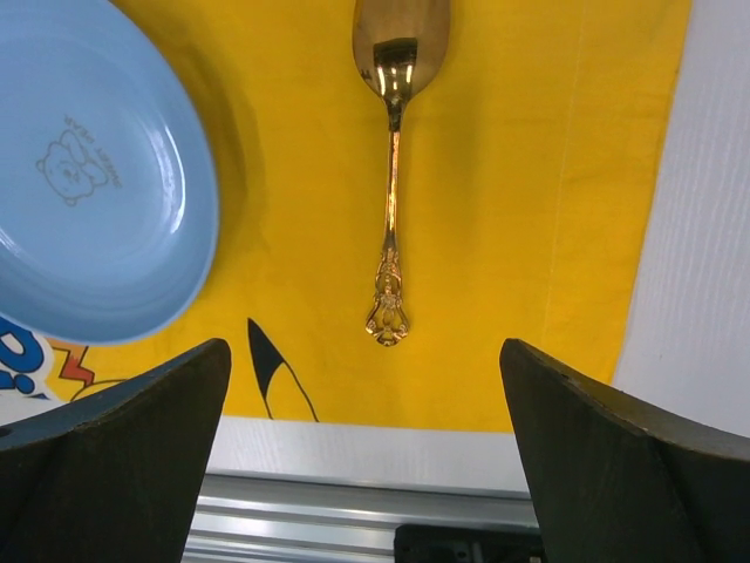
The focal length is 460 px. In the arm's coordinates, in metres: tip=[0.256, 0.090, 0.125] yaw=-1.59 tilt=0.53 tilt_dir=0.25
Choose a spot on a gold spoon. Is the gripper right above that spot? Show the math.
Gold spoon: pixel (400, 38)
Where the gripper would land: (396, 252)
Gap right in the picture ≈ -0.001 m
Gap up in the picture ≈ 0.102 m
Picture right, in the arm's axes = (cos(yaw), sin(yaw)) = (cos(-1.59), sin(-1.59)) = (-0.019, -1.000)
Picture up, in the arm's axes = (-sin(yaw), cos(yaw)) = (1.000, -0.019)
Move = gap right * picture right + gap up * picture up = -0.001 * (-0.019, -1.000) + 0.102 * (1.000, -0.019) = (0.102, -0.001) m
New position = tip + move = (0.256, 0.090) + (0.102, -0.001) = (0.358, 0.089) m
Length of the move = sqrt(0.102^2 + (-0.001)^2) = 0.102 m
Lined up (within 0.02 m)? 0.102 >= 0.02, so no
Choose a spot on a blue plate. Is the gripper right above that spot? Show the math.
Blue plate: pixel (110, 198)
Where the gripper would land: (396, 252)
Gap right in the picture ≈ -0.165 m
Gap up in the picture ≈ 0.023 m
Picture right, in the arm's axes = (cos(yaw), sin(yaw)) = (cos(-1.59), sin(-1.59)) = (-0.019, -1.000)
Picture up, in the arm's axes = (-sin(yaw), cos(yaw)) = (1.000, -0.019)
Move = gap right * picture right + gap up * picture up = -0.165 * (-0.019, -1.000) + 0.023 * (1.000, -0.019) = (0.026, 0.165) m
New position = tip + move = (0.256, 0.090) + (0.026, 0.165) = (0.282, 0.255) m
Length of the move = sqrt(0.026^2 + 0.165^2) = 0.167 m
Lined up (within 0.02 m)? 0.167 >= 0.02, so no
